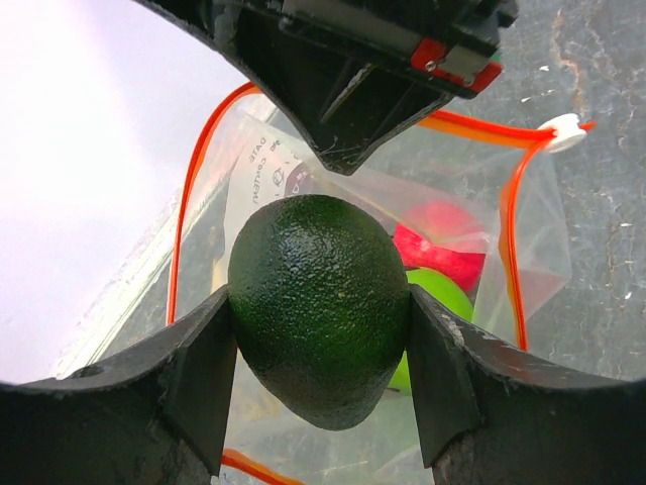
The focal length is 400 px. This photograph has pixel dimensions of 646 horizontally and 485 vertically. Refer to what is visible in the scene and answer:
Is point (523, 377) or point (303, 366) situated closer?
point (523, 377)

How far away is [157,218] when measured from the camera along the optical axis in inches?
23.25

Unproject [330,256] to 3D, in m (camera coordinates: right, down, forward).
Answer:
(0.000, 0.004, 0.116)

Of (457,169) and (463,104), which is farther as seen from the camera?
(463,104)

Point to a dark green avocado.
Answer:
(317, 303)

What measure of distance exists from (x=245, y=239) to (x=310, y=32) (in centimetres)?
6.7

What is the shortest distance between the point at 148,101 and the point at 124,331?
31.8 centimetres

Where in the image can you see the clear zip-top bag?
[474,217]

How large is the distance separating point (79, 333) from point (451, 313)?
58.6 cm

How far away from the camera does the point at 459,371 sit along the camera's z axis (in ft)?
0.29

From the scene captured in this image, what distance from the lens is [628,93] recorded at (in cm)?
35.6

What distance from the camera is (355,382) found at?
0.387 ft

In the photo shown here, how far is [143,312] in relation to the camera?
528 mm

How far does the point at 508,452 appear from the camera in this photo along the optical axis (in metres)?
0.07

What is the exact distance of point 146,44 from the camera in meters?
0.53

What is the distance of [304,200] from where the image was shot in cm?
13.0

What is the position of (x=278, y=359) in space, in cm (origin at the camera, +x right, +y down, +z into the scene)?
(-1.5, 3.5, 11.6)

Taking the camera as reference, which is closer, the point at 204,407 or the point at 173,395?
the point at 173,395
